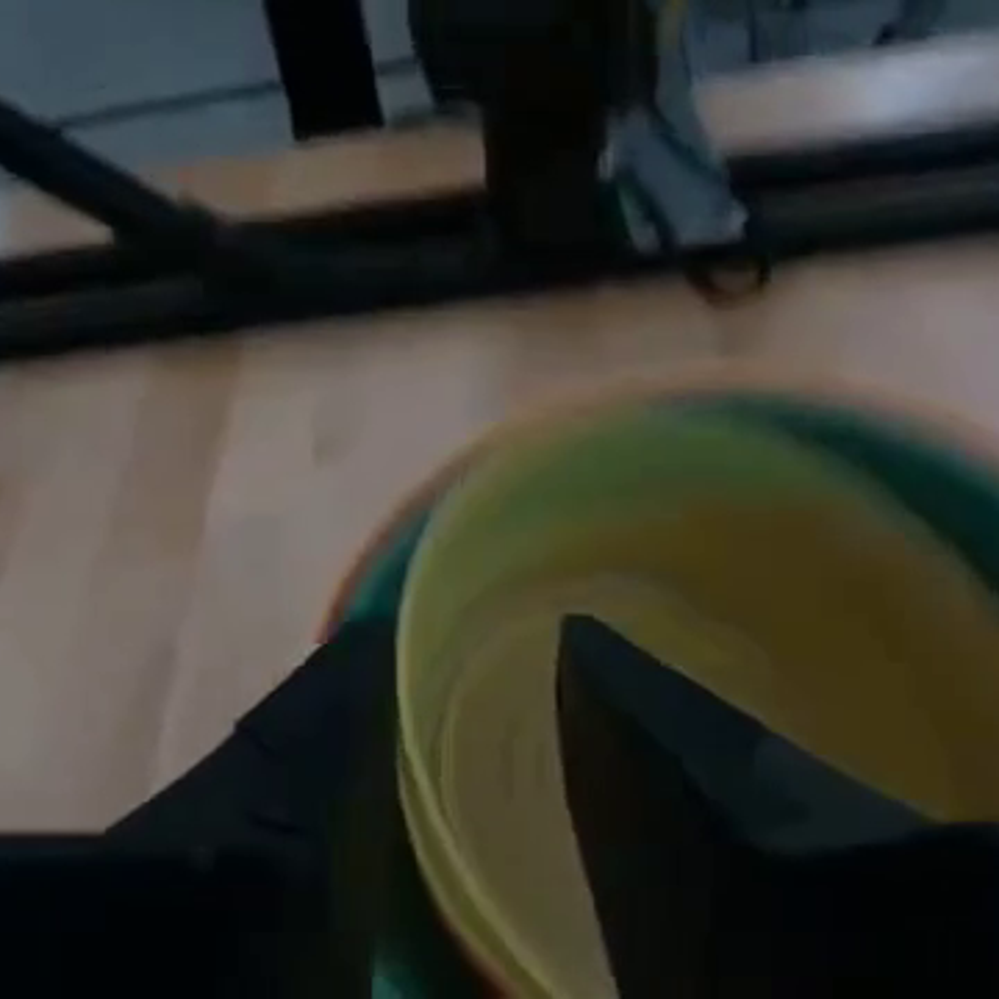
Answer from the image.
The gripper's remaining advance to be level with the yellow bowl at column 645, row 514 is 8 centimeters.
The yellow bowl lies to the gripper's right.
